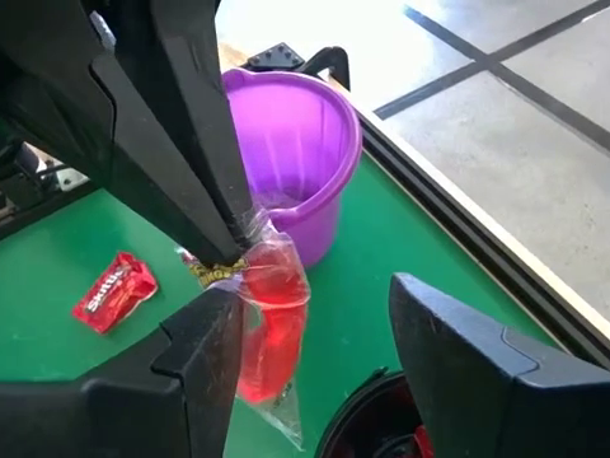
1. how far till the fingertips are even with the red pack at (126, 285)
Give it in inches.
10.5
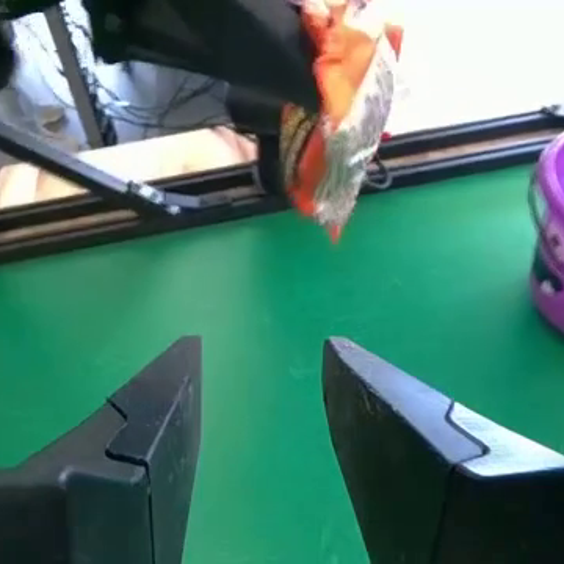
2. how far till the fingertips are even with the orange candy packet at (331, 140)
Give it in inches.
0.7
